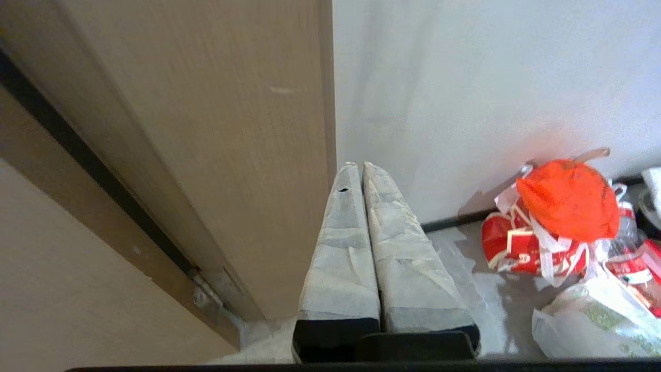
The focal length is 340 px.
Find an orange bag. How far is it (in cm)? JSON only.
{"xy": [565, 191], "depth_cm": 70.9}
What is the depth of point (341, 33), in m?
0.455
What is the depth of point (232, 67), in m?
0.291
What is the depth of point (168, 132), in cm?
33.1
